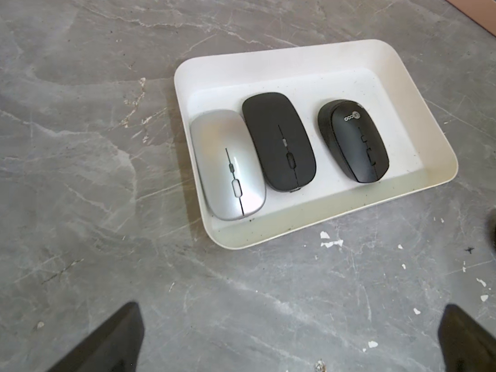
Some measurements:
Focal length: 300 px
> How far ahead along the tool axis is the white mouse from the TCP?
Approximately 19.2 cm.
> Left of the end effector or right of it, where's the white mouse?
Left.
